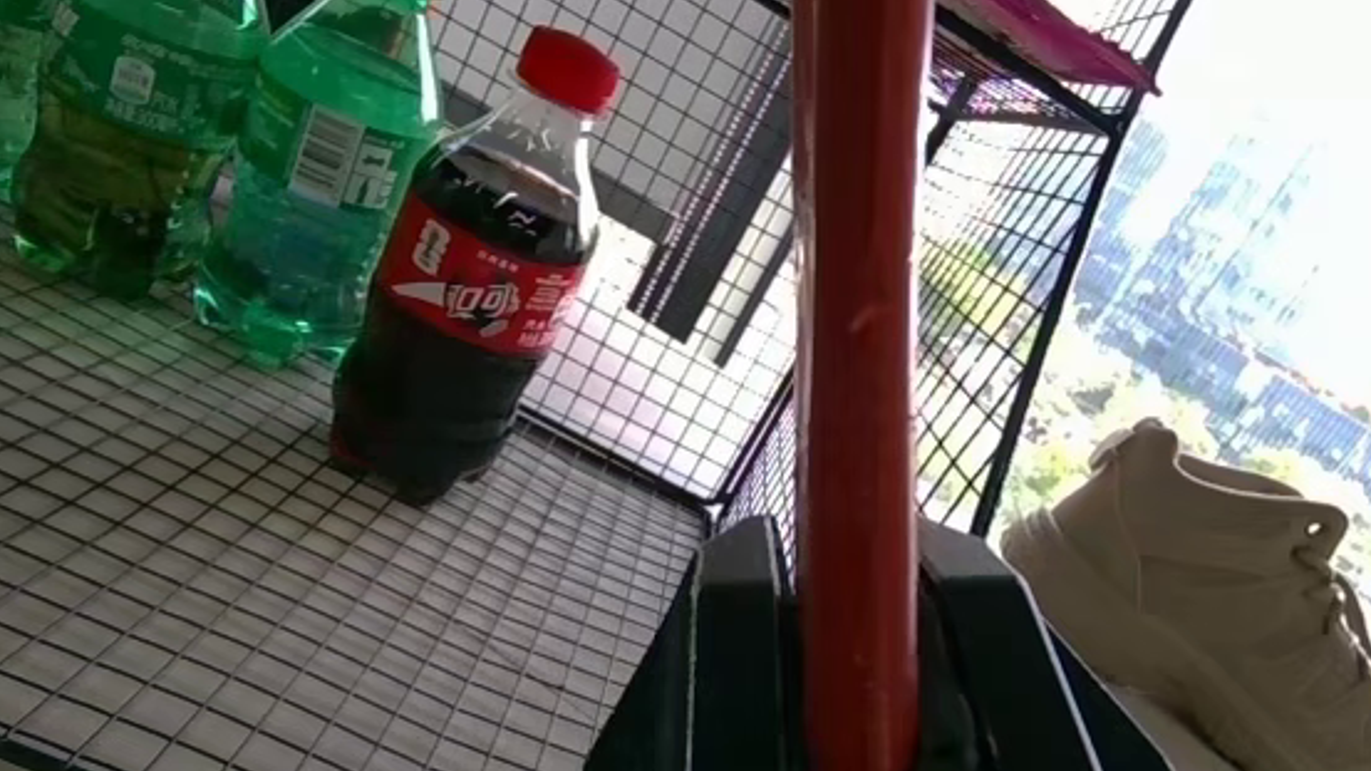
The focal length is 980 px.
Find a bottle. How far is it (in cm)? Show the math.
Pixel: (489, 251)
Edge pixels: (394, 485), (574, 36)
Span in the image = sqrt((574 - 394)^2 + (485 - 36)^2) = 484 px
Real span: about 15.0 cm
Distance = focal length * real span / span in the image = 980 * 15.0 / 484 = 30.4 cm
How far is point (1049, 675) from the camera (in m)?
0.07
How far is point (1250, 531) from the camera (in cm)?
45.4
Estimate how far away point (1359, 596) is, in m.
0.46
